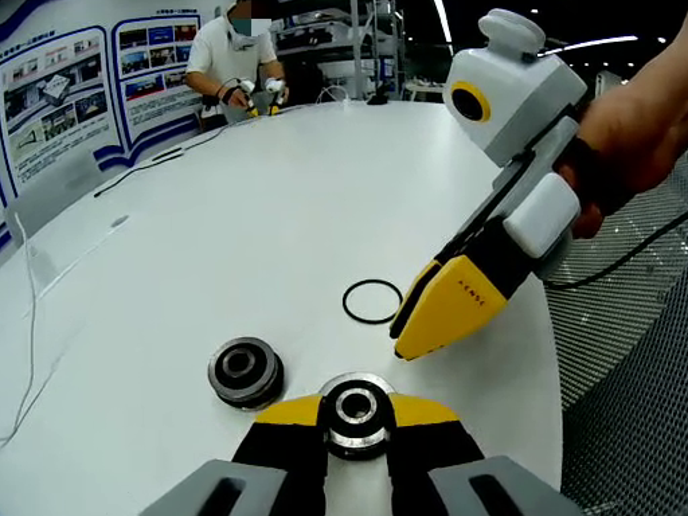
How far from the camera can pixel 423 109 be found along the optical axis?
1.07 metres

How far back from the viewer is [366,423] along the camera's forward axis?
11.2cm

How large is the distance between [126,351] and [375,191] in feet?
1.07

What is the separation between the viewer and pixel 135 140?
1.69 meters

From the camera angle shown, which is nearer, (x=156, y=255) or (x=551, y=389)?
(x=551, y=389)

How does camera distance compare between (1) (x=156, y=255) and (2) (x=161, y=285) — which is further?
(1) (x=156, y=255)

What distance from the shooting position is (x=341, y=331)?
0.18 m

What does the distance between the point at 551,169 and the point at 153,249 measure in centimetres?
37.7

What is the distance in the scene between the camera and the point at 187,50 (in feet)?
5.82

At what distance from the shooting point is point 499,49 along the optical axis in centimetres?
10.6

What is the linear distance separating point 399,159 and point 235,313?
0.39 meters

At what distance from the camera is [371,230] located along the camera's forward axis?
11.06 inches

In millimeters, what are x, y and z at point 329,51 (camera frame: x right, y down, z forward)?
(-140, -1876, 2090)

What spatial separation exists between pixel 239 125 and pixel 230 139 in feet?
1.04

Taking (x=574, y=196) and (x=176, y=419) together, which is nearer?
(x=574, y=196)

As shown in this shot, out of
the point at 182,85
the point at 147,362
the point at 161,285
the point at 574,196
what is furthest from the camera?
the point at 182,85

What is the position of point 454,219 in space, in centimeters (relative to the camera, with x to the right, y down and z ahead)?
(11.9, -4.2, 28.9)

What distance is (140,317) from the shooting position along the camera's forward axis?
200 millimetres

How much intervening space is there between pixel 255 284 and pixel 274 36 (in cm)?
277.7

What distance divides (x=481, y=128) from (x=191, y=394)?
0.24 metres

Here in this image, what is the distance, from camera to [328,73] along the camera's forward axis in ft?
7.80

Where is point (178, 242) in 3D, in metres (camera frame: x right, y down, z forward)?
(-0.198, -0.019, 0.298)

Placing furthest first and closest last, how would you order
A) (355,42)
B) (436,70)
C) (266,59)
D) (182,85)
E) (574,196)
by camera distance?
(436,70)
(182,85)
(355,42)
(266,59)
(574,196)
